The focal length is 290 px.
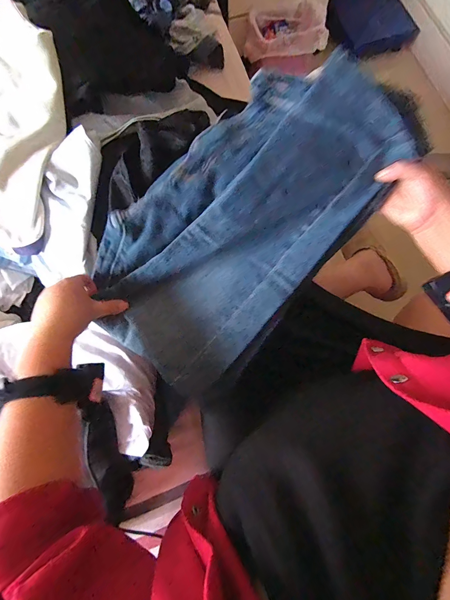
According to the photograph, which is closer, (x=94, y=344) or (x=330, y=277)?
(x=94, y=344)

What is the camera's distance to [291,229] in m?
0.396

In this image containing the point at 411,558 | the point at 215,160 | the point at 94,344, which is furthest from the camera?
the point at 94,344

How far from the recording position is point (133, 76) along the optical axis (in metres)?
0.512

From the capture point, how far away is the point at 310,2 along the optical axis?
3.752ft

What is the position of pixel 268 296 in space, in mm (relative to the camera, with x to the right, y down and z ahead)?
(57, -5, 388)

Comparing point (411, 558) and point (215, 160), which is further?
point (215, 160)

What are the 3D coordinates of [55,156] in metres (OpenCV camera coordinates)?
(-0.249, -0.210, 0.431)

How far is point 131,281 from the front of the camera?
1.342 feet

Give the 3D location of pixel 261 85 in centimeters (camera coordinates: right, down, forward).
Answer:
(4.4, -26.2, 35.8)

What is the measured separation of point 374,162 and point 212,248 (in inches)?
8.66

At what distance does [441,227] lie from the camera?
35.8 cm

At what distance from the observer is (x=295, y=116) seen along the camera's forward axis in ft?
1.034

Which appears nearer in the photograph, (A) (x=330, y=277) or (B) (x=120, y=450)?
(B) (x=120, y=450)

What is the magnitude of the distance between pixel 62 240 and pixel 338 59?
44.0cm

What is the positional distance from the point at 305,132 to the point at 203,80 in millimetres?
575

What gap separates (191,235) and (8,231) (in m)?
0.311

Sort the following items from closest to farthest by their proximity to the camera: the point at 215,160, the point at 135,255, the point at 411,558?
the point at 411,558, the point at 215,160, the point at 135,255

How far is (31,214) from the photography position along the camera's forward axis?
452 mm

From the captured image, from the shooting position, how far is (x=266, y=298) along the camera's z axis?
1.273 ft

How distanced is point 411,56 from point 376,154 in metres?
1.547

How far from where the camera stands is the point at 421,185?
348mm

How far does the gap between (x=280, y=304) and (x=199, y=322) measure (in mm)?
108
